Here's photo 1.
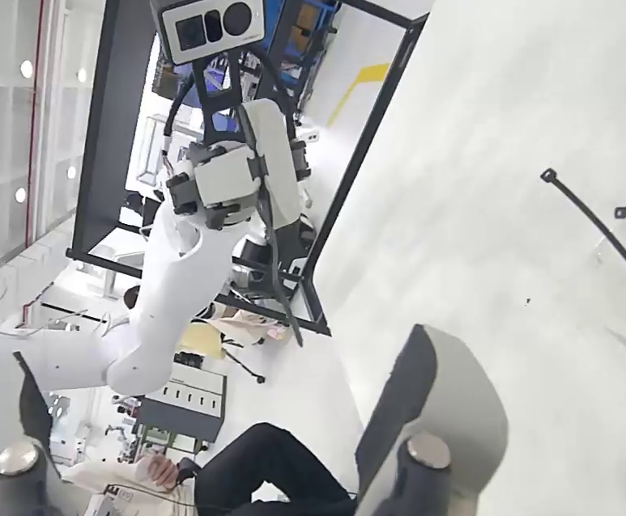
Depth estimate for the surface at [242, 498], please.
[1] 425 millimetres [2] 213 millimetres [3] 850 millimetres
3
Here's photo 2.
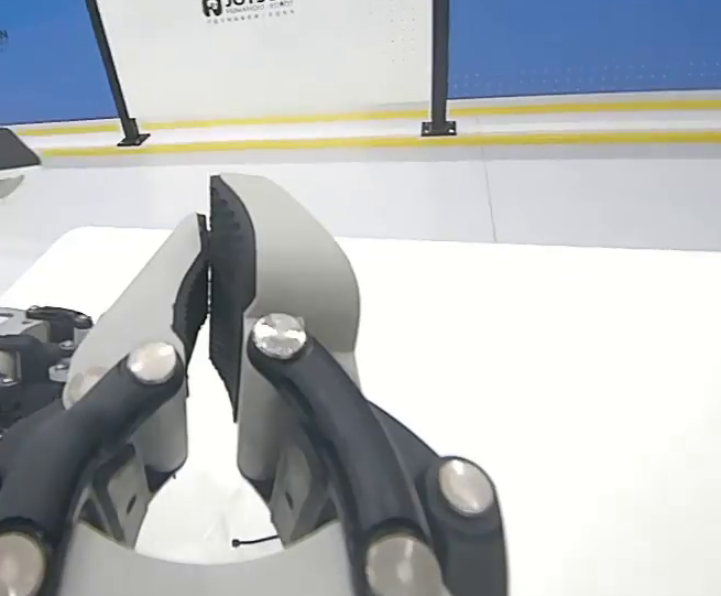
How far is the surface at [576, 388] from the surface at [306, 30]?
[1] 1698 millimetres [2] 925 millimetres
1
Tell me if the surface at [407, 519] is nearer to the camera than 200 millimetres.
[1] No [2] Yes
2
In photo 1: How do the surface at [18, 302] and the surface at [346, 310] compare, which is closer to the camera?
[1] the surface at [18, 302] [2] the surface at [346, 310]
2
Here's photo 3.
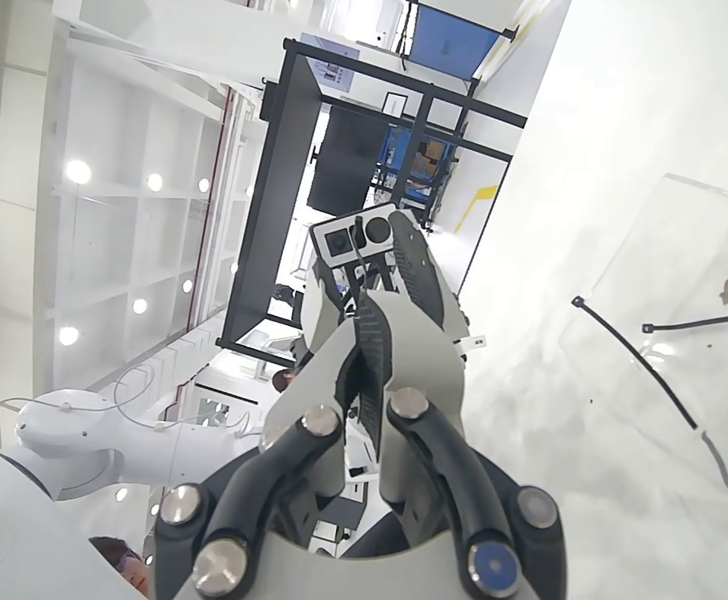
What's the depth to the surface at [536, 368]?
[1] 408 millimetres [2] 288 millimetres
2
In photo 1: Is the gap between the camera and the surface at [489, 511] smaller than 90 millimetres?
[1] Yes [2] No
2
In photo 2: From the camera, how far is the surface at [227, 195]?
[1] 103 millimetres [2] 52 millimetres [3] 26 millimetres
1
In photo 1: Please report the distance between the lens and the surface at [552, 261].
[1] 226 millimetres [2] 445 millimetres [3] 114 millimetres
1
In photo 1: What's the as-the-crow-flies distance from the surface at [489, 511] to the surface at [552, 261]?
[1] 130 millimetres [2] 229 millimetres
1
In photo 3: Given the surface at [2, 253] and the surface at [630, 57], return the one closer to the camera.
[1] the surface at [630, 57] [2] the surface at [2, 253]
1
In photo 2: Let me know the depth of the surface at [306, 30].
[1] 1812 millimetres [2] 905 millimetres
1
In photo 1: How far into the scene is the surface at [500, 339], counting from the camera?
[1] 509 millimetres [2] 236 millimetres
2
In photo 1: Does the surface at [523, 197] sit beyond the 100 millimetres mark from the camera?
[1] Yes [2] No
1
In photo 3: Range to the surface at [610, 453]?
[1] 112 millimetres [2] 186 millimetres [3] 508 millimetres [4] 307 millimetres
2
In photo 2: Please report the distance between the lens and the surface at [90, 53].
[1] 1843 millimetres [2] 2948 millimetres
1
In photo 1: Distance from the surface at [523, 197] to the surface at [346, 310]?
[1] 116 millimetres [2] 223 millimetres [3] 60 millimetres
2
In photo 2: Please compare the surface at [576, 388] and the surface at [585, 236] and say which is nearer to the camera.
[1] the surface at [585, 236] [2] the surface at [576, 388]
2
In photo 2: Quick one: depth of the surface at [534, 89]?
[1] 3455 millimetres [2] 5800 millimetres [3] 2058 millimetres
3
